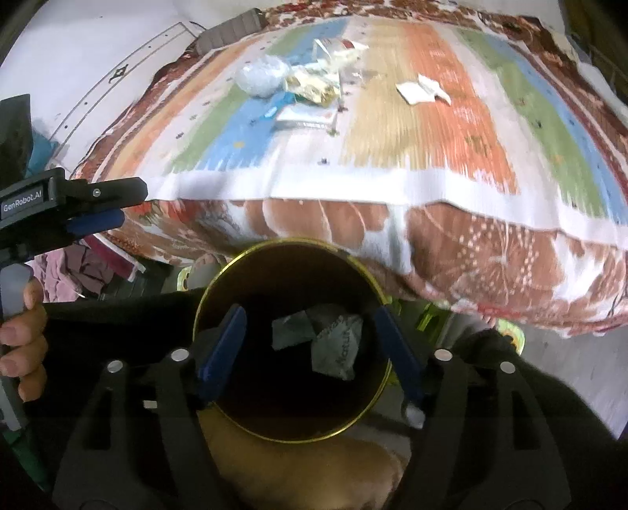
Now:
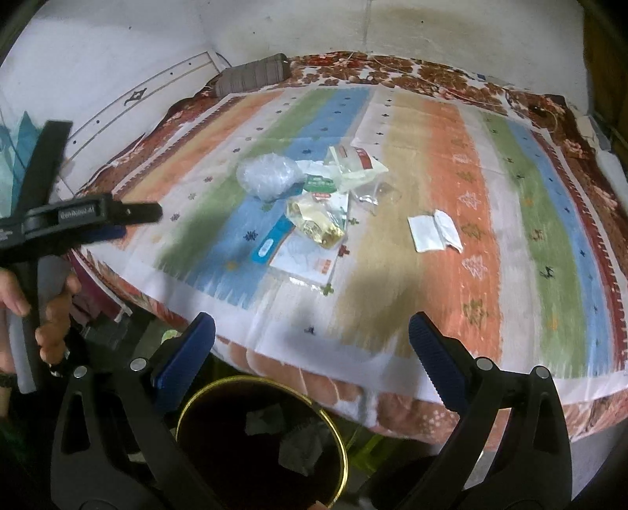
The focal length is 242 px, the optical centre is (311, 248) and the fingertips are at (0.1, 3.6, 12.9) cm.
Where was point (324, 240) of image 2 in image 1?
[323, 98]
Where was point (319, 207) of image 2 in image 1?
[315, 76]
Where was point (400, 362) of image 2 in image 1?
[418, 174]
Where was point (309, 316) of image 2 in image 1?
[320, 152]
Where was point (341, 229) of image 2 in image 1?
[337, 89]
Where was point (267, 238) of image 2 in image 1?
[271, 108]
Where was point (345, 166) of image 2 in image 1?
[331, 49]
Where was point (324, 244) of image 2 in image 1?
[323, 103]
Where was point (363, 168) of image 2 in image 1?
[347, 48]
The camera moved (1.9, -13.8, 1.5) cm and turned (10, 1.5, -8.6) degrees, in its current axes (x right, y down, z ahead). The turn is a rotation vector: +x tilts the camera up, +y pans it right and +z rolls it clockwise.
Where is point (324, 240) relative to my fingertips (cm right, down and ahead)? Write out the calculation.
Match in image 1: (323, 98)
Lens distortion: too large to triangulate
Depth ≈ 30.5 cm
Right of the camera = (x - centre x) * depth / focal length = (324 - 311) * 30.5 / 242 = 1.6 cm
Down from the camera = (y - centre y) * depth / focal length = (240 - 248) * 30.5 / 242 = -1.0 cm
From the fingertips = (right, down, depth) - fingertips = (1.6, -1.0, 30.5) - (0.1, 3.6, 12.9) = (1.5, -4.6, 17.6) cm
Between the fingers? no
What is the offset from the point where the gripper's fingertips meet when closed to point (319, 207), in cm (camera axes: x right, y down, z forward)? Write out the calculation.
Match in image 1: (315, 76)
Lens distortion: too large to triangulate
Depth ≈ 30.3 cm
Right of the camera = (x - centre x) * depth / focal length = (319 - 311) * 30.3 / 242 = 1.0 cm
Down from the camera = (y - centre y) * depth / focal length = (207 - 248) * 30.3 / 242 = -5.1 cm
From the fingertips = (right, down, depth) - fingertips = (1.0, -5.1, 30.3) - (0.1, 3.6, 12.9) = (0.9, -8.7, 17.4) cm
Between the fingers? no
